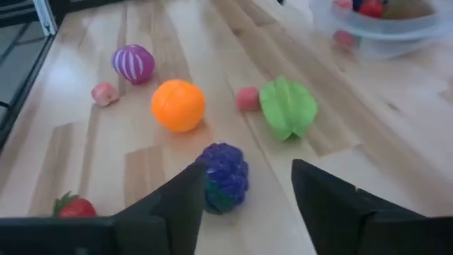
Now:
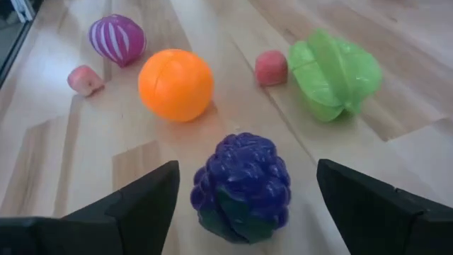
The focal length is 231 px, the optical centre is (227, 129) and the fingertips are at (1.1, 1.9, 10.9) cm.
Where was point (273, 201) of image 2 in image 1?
[234, 185]
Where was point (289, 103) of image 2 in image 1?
[259, 124]
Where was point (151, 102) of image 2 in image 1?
[160, 117]
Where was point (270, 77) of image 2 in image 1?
[246, 105]
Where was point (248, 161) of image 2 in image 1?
[222, 160]
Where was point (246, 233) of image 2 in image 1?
[217, 204]
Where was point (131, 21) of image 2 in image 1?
[145, 50]
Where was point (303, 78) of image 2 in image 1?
[267, 109]
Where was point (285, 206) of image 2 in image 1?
[243, 190]
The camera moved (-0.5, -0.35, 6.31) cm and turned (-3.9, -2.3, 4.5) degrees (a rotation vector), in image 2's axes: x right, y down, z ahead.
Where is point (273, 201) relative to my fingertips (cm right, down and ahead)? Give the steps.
Same point in image 1: (234, 185)
Lens distortion: small
Without the rotation = (234, 185) rotated by (3.9, 2.3, -4.5) degrees = (247, 168)
Parallax in y = 168 − 201 = -33 px
Pixels from centre = 168 − 129 = 39 px
Depth = (focal length × move down − pixels from centre × move ahead) ÷ parallax = (231 × (-0.35) − 39 × 6.31) ÷ (-33) = (-80.85 − 246.09) ÷ (-33) = -326.94 ÷ (-33) = 9.9 cm
Right of the camera = (x − centre x) × depth ÷ focal length = (273 − 227) × 9.9 ÷ 231 = 2.0 cm
Down from the camera = (y − centre y) × depth ÷ focal length = (201 − 129) × 9.9 ÷ 231 = 3.1 cm
Offset = (right, down, depth) − fingertips = (2.0, 3.1, 9.9) − (1.1, 1.9, 10.9) = (0.9, 1.2, -1.0) cm
Is that point where the fingertips would close? yes
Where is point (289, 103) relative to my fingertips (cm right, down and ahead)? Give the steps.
Same point in image 1: (259, 124)
Lens distortion: small
Without the rotation = (259, 124) rotated by (3.9, 2.3, -4.5) degrees = (268, 105)
Parallax in x = 268 − 289 = -21 px
Pixels from centre = 268 − 227 = 41 px
Depth = (focal length × move right − pixels from centre × move ahead) ÷ parallax = (231 × (-0.5) − 41 × 6.31) ÷ (-21) = (-115.5 − 258.71) ÷ (-21) = -374.21 ÷ (-21) = 17.8 cm
Right of the camera = (x − centre x) × depth ÷ focal length = (289 − 227) × 17.8 ÷ 231 = 4.8 cm
Down from the camera = (y − centre y) × depth ÷ focal length = (103 − 129) × 17.8 ÷ 231 = -2.0 cm
Offset = (right, down, depth) − fingertips = (4.8, -2.0, 17.8) − (1.1, 1.9, 10.9) = (3.7, -3.9, 6.9) cm
Is that point where the fingertips would close? no
